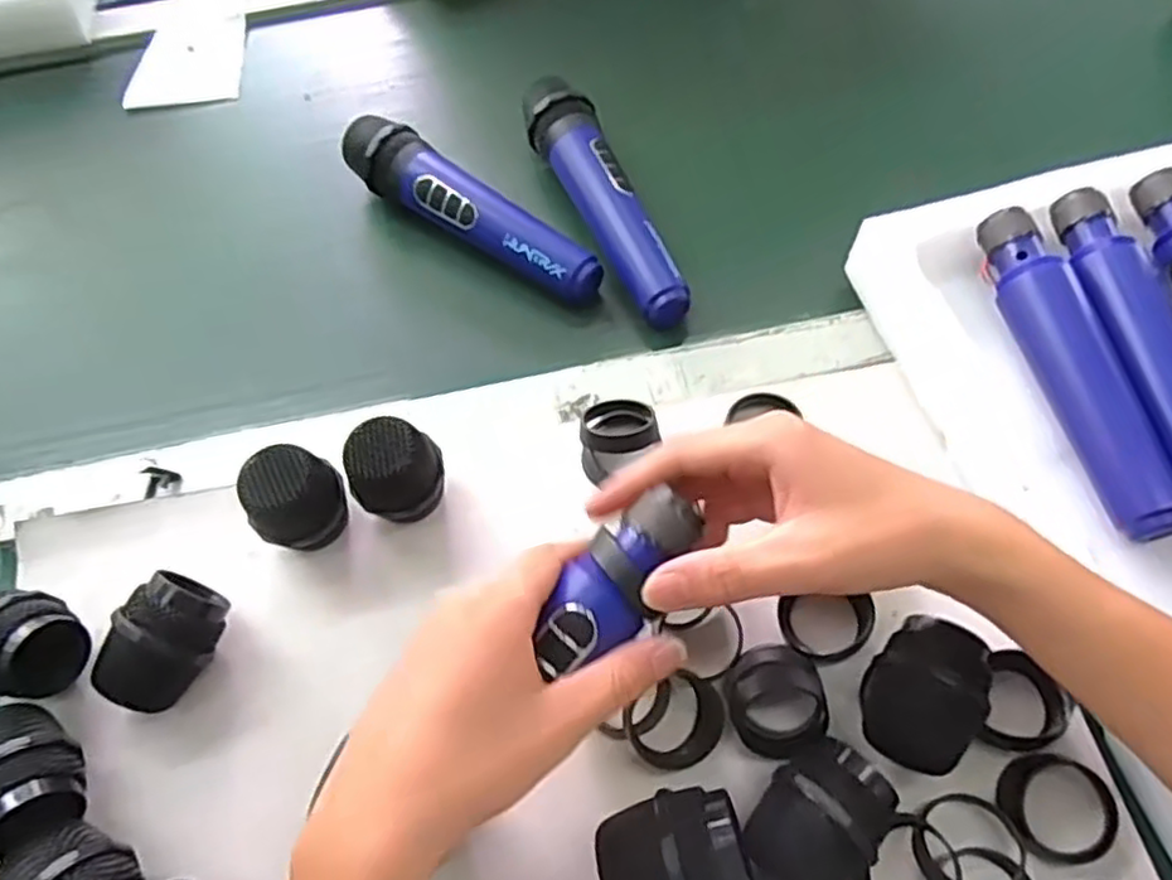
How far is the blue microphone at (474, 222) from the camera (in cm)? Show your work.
Opposite edges: (347, 128), (594, 302)
True span parallel to the image plane: about 19.7 cm
Span in pixels = sqrt((594 - 347)^2 + (302 - 128)^2) = 302 px
Focal length: about 800 px
Distance from the camera = focal length * true span / span in pixels = 800 * 19.7 / 302 = 52.2 cm
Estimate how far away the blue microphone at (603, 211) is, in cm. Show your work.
Opposite edges: (539, 79), (669, 330)
True span parallel to the image plane: about 18.3 cm
Span in pixels = sqrt((669 - 539)^2 + (330 - 79)^2) = 283 px
Distance from the camera = focal length * true span / span in pixels = 800 * 18.3 / 283 = 51.7 cm
